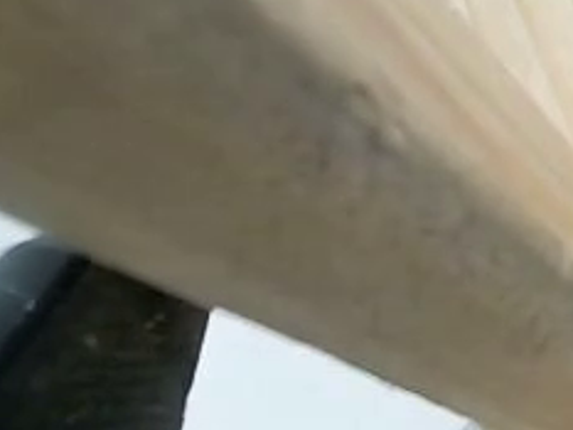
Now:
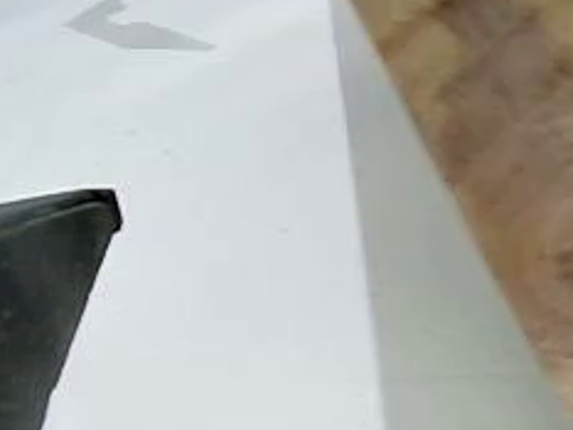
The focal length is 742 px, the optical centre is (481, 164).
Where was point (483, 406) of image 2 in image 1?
out of view
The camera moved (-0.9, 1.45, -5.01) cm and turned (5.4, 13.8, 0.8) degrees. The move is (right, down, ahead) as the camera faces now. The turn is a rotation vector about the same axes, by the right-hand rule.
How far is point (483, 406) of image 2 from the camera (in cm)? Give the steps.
In image 1: out of view, so can't triangulate
Estimated depth ≈ 15.2 cm
